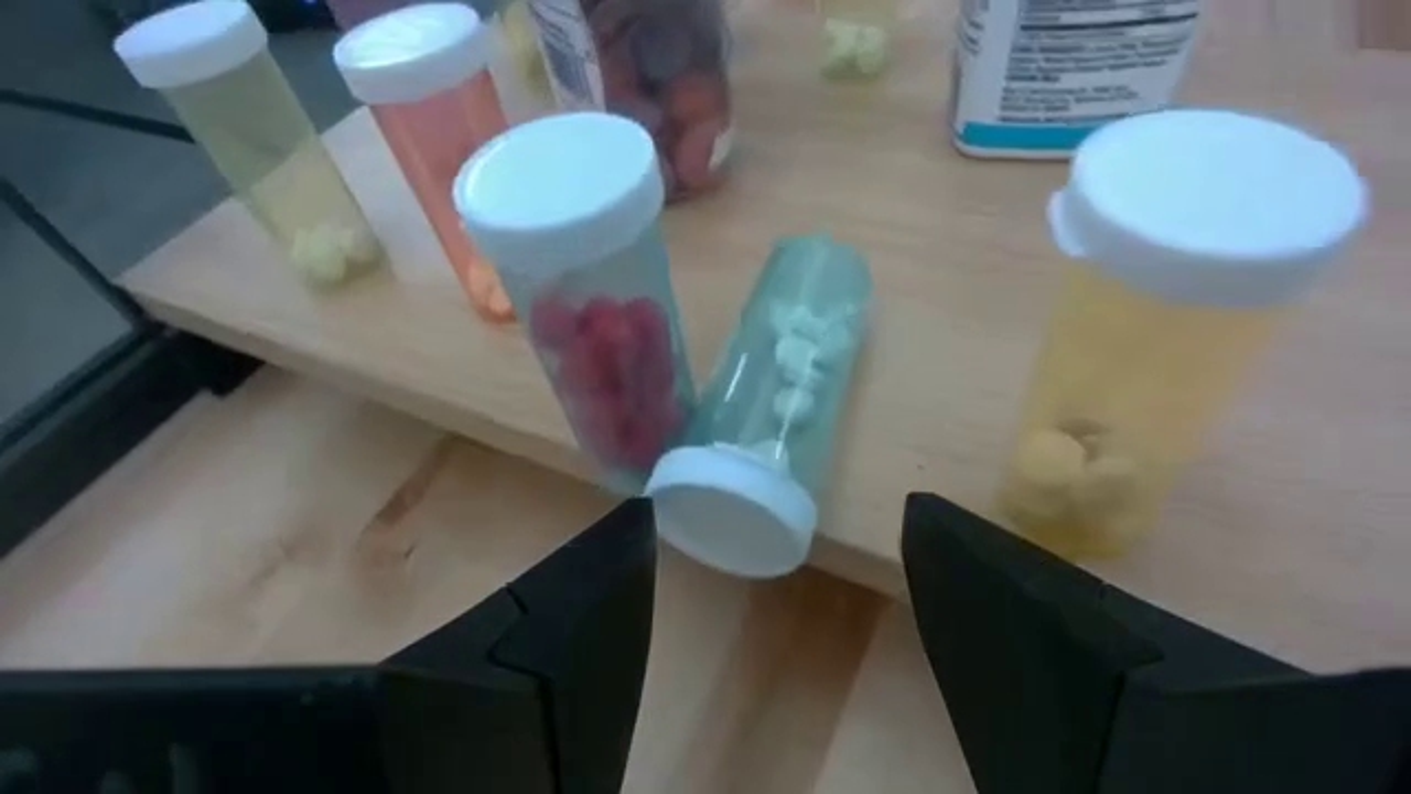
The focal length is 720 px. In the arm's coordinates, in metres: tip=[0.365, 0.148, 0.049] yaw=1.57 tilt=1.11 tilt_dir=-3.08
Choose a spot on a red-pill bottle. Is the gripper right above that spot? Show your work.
Red-pill bottle: at (589, 279)
Where the gripper would land: (778, 528)
Gap right in the picture ≈ -0.021 m
Gap up in the picture ≈ 0.012 m
Picture right, in the arm's axes = (cos(yaw), sin(yaw)) = (cos(1.57), sin(1.57)) = (0.001, 1.000)
Picture up, in the arm's axes = (-sin(yaw), cos(yaw)) = (-1.000, 0.001)
Move = gap right × picture right + gap up × picture up = -0.021 × (0.001, 1.000) + 0.012 × (-1.000, 0.001) = (-0.012, -0.021) m
New position = tip + move = (0.365, 0.148) + (-0.012, -0.021) = (0.353, 0.127) m
Distance to move = √((-0.012)² + (-0.021)²) = 0.024 m
Lined up (within 0.02 m)? 0.024 ≥ 0.02, so no
